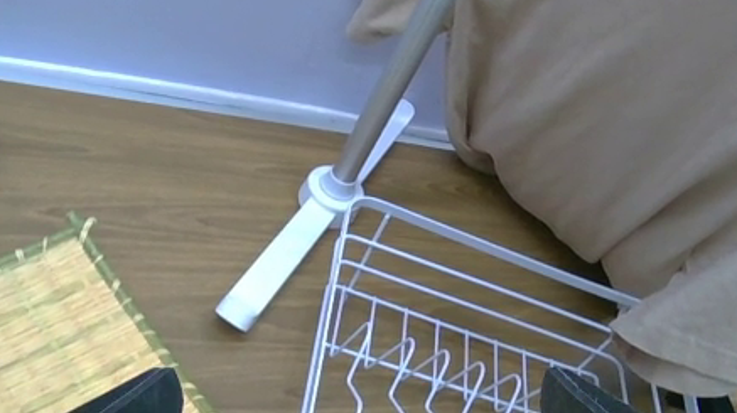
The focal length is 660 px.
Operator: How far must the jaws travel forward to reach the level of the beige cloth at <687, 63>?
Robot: 13.1 inches in the pointing direction.
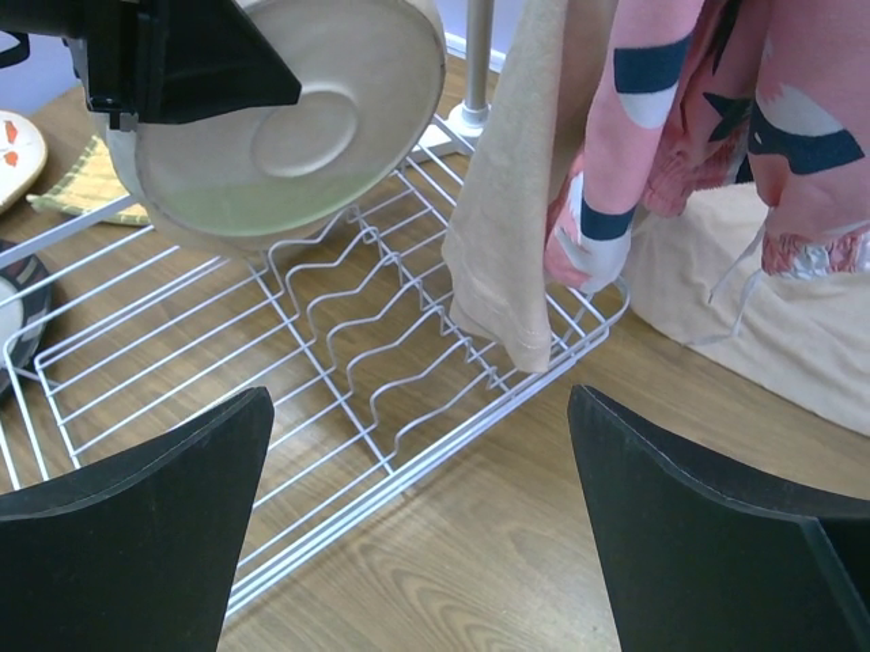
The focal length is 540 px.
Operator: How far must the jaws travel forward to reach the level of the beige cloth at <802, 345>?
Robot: 7.4 inches in the pointing direction.
